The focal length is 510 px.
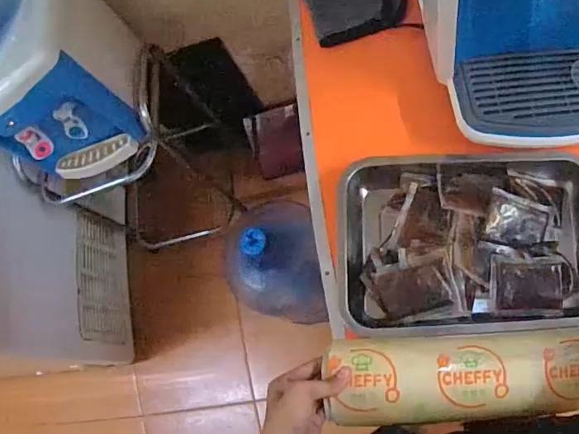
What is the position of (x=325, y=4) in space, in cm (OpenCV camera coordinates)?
(4.1, -32.0, 72.3)

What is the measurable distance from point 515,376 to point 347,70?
17.97 inches

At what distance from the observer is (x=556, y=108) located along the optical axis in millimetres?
529

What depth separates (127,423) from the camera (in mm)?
1496

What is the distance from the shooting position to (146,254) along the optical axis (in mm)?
1508

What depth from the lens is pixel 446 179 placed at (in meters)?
0.583

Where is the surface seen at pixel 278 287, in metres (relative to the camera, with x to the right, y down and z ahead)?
(-0.026, 0.153, 1.121)

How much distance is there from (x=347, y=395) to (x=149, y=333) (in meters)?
1.149

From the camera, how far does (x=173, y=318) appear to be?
1511 mm

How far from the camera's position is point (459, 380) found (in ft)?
1.509

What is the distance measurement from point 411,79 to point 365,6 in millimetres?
146

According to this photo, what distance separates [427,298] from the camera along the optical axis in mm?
558

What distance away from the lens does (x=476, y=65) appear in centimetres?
55.4

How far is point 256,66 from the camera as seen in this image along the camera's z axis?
1284 millimetres

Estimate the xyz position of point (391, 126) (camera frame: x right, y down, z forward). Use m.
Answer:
(0.130, -0.118, 0.645)

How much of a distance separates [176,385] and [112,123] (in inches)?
33.92
